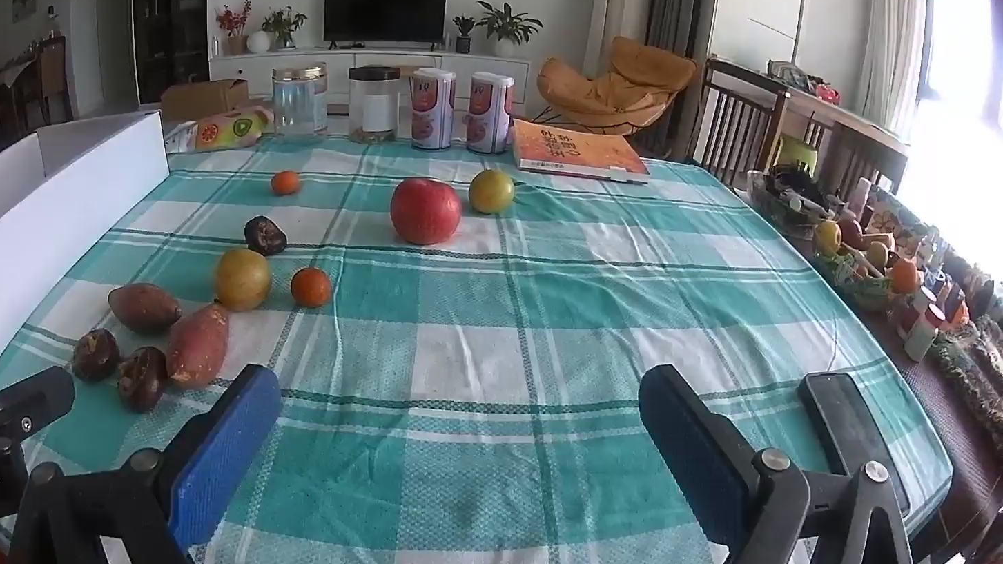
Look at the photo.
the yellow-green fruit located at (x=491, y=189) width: 4.8 centimeters
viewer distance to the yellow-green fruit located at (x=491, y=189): 45.6 centimeters
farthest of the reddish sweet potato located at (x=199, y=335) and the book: The book
